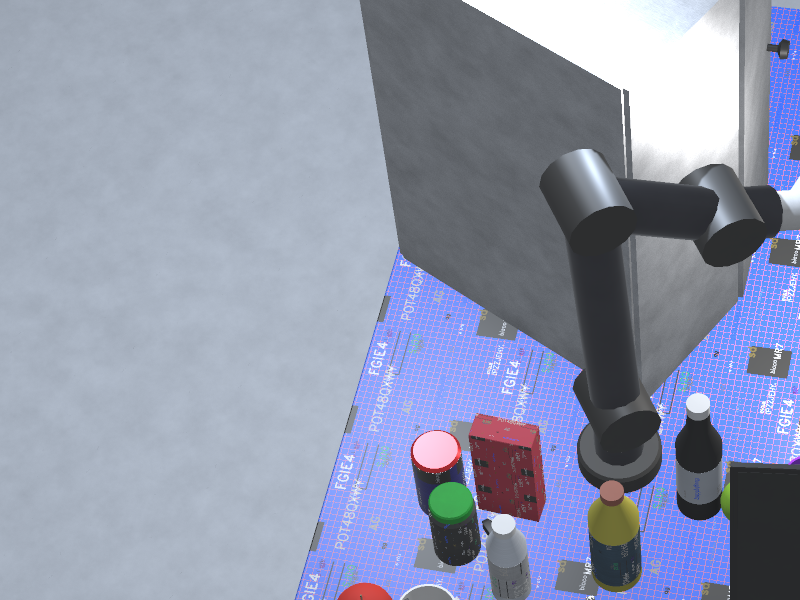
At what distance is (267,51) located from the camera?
16.815 ft

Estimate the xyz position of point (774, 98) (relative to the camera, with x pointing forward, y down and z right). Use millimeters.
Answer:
(3986, -294, 546)

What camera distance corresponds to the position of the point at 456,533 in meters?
3.502

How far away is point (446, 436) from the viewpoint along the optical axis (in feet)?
11.643

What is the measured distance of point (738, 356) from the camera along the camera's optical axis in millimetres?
3726

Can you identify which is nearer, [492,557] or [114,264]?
[492,557]

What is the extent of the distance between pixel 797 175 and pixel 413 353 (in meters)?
0.614

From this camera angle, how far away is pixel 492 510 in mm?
3613

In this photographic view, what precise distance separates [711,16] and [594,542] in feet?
2.252

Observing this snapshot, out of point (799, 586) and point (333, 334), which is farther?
point (333, 334)

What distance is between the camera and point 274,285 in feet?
15.751

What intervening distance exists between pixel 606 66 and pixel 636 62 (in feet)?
0.116

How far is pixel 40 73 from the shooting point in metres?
5.148

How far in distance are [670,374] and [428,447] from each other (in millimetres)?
385

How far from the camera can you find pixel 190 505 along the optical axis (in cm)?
454.8

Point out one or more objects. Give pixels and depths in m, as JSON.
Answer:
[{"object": "jar", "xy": [454, 524], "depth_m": 3.491}, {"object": "bottle", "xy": [614, 539], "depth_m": 3.422}]

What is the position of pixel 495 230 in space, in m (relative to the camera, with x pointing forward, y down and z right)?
(3.630, -0.092, 0.127)
